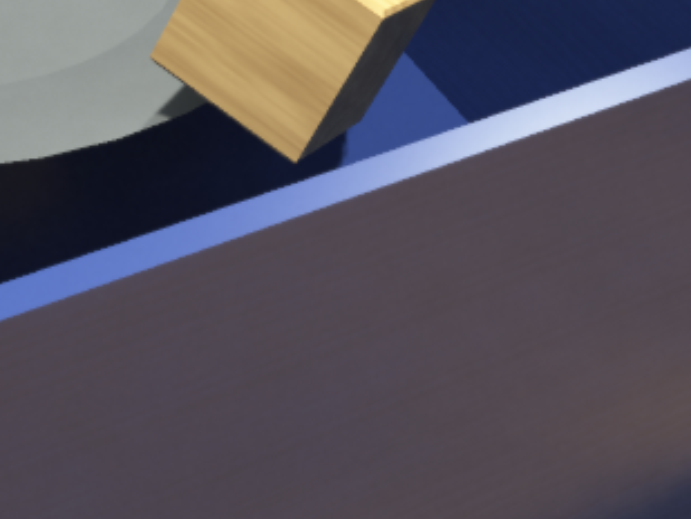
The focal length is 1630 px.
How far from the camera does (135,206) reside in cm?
51.1

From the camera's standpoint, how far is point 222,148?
1.745 ft

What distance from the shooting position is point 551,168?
0.294m

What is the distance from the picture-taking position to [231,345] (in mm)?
282

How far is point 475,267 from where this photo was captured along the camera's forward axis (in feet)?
0.991

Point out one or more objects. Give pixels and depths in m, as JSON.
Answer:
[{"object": "block", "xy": [294, 21], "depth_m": 0.397}]

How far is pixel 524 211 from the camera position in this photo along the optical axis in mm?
298

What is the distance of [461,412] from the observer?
0.332 metres
